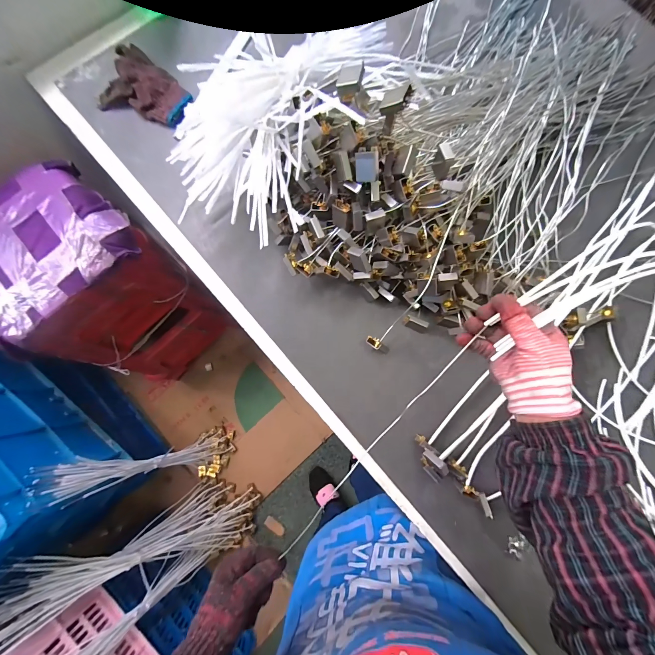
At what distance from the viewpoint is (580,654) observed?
23.4 cm

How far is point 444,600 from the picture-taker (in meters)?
0.401

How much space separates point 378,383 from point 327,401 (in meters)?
0.088

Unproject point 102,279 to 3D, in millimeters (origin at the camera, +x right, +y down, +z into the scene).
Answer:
(-447, -95, 560)

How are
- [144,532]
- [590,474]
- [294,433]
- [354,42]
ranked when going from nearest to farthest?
1. [590,474]
2. [354,42]
3. [144,532]
4. [294,433]

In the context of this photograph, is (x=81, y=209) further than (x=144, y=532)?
No

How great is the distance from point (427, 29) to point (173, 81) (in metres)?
0.505

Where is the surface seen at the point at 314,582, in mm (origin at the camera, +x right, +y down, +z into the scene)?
(-24, 488, 538)

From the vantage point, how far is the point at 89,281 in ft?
1.777

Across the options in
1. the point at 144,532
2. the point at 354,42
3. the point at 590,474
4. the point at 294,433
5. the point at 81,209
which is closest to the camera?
the point at 590,474

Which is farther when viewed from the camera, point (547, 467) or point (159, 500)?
point (159, 500)

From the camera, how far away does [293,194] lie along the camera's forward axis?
467mm

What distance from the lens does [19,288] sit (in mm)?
538

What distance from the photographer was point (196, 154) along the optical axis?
0.380m

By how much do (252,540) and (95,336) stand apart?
928 millimetres

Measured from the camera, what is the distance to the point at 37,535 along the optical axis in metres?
0.617

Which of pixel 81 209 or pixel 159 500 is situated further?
pixel 159 500

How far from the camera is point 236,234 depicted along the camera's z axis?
491mm

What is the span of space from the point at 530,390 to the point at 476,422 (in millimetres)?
165

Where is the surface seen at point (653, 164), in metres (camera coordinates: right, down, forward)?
(0.591, -0.295, 0.510)

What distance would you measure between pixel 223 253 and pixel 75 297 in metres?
0.310

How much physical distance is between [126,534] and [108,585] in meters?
0.433

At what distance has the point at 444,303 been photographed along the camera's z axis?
463 mm
